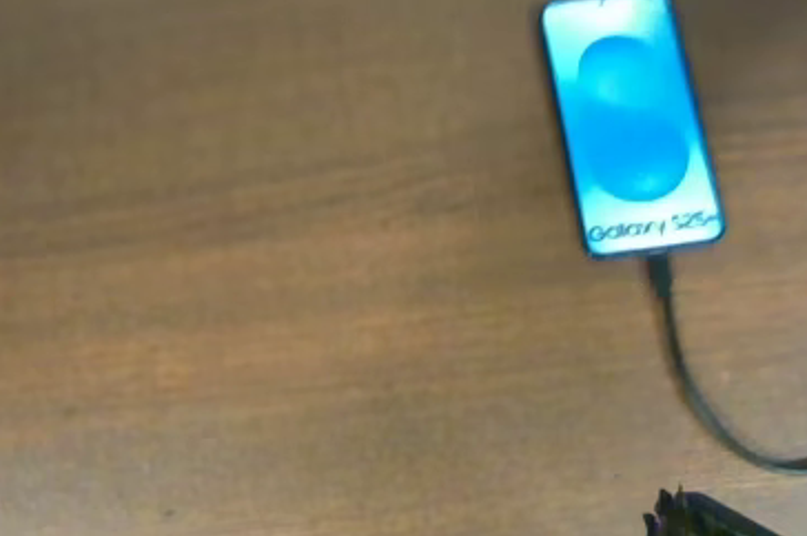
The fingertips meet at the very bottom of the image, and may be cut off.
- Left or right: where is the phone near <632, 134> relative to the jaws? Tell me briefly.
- Confirmed: right.
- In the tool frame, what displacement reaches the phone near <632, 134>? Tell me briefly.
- Go 17.0 centimetres right, 3.6 centimetres down and 32.8 centimetres forward.
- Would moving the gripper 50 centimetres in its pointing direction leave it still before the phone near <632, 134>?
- nope
